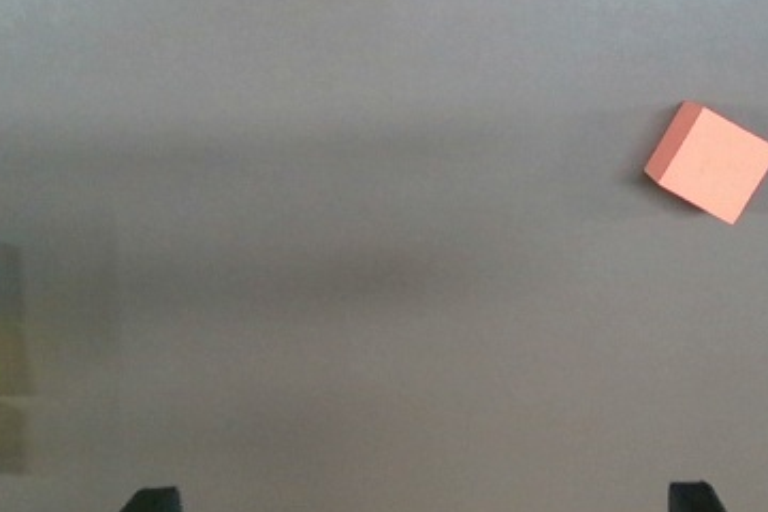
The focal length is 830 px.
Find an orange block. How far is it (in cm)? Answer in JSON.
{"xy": [707, 161], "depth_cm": 54.3}
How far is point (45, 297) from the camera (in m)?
0.65
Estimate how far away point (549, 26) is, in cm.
59.4
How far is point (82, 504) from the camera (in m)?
0.69
